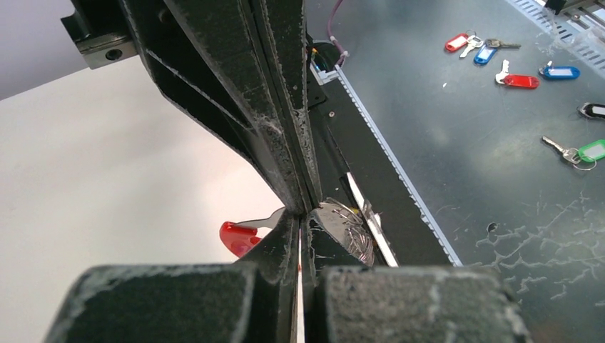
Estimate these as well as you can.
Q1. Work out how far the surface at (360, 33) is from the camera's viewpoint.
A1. 57.7cm, roughly.

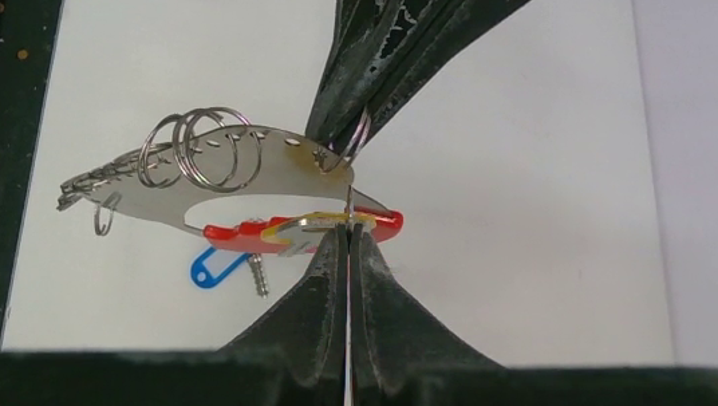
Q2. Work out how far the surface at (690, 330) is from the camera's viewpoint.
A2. 69.9cm, roughly.

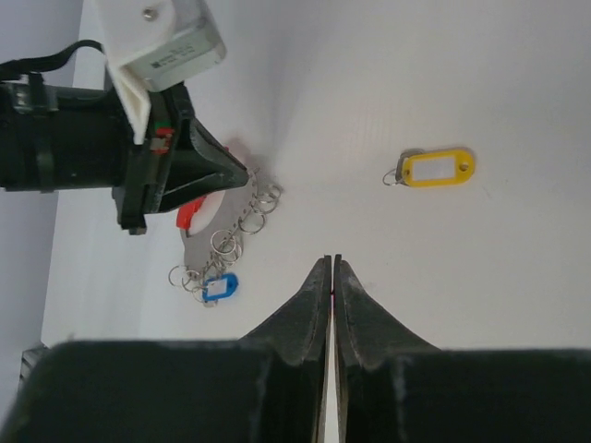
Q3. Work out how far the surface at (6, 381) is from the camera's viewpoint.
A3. 73.0cm, roughly.

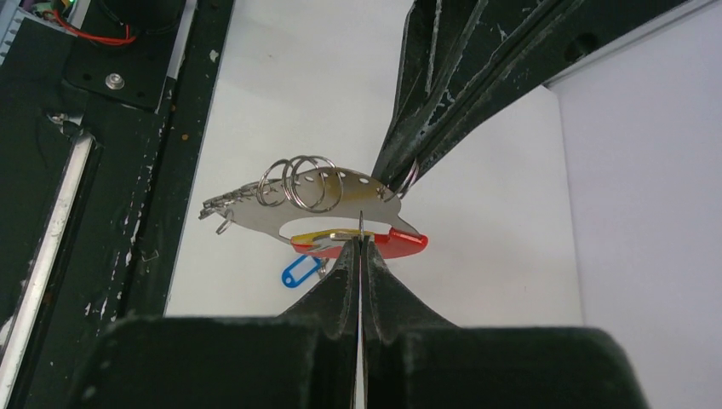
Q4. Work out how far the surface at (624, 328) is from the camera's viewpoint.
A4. 63.5cm, roughly.

